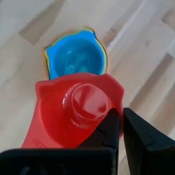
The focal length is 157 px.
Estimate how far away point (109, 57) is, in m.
0.266
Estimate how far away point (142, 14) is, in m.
0.276
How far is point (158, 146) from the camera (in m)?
0.058
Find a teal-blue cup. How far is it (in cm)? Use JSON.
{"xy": [76, 58], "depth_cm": 20.8}
